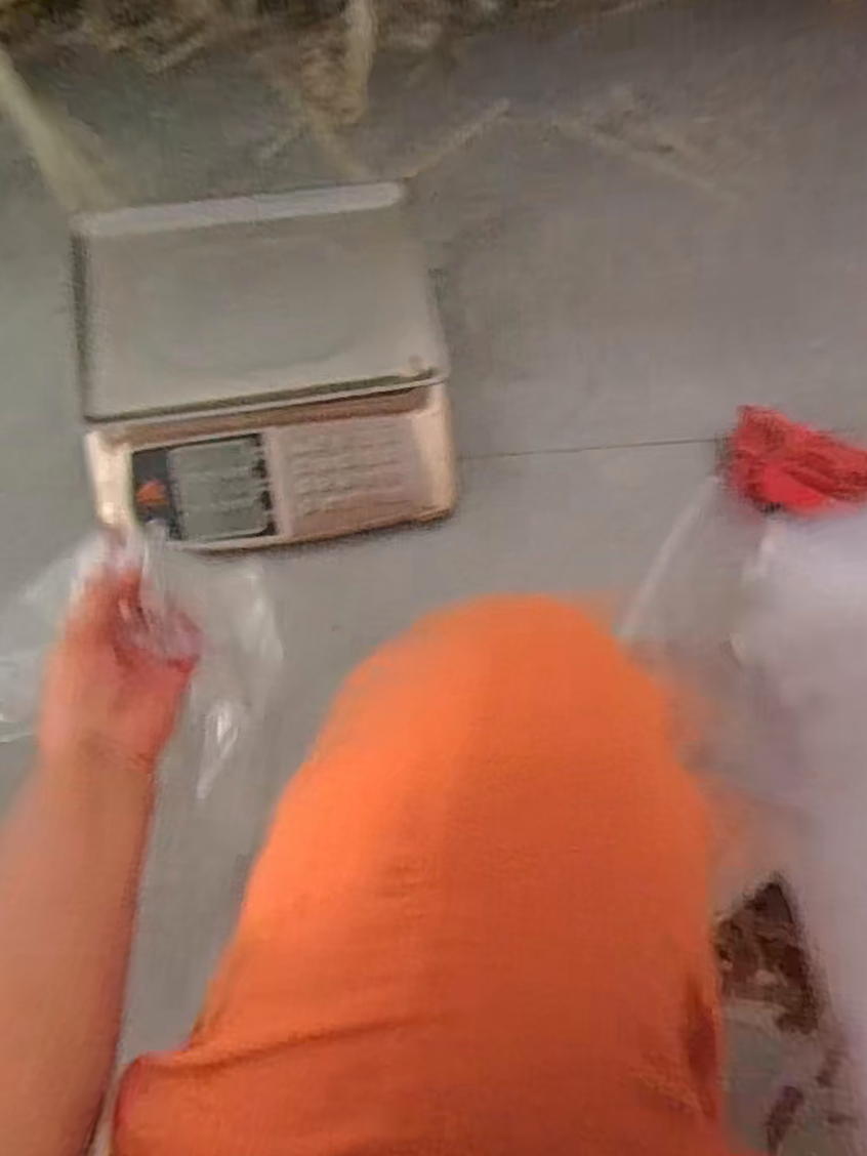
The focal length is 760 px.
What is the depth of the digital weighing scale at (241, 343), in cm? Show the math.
Endpoints: (76, 365), (449, 365)
True size ≈ 36.8 cm
Apparent size = 449 - 76 = 373 px
Distance from the camera = focal length · true size / apparent size = 760 · 36.8 / 373 = 75.0 cm
